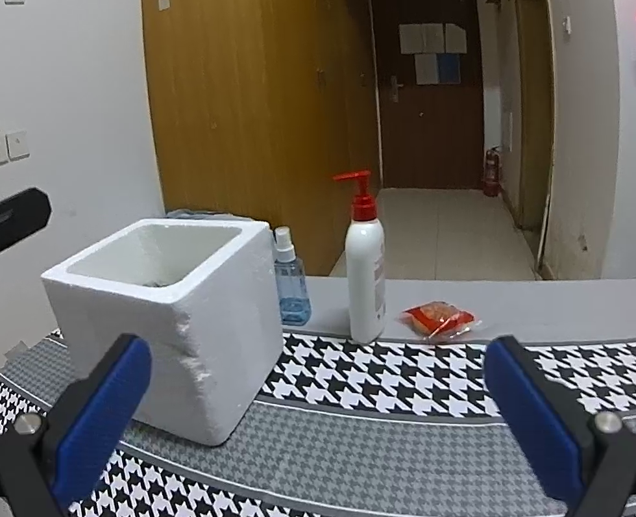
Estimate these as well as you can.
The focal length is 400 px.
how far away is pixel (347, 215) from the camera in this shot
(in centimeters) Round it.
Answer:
273 centimeters
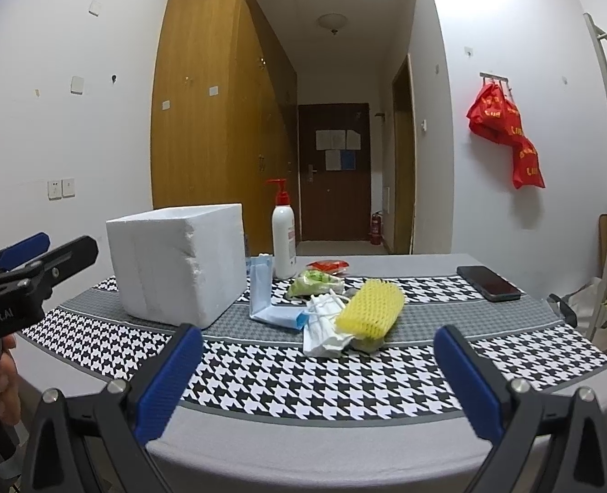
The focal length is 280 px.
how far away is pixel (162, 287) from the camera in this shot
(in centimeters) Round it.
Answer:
37 centimeters
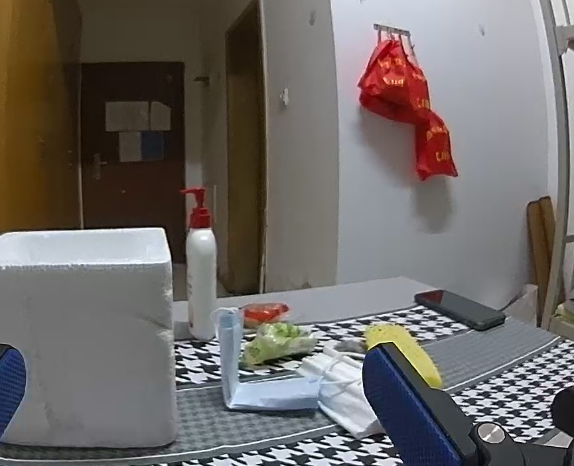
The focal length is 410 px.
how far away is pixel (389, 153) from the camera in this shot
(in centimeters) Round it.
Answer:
170 centimeters
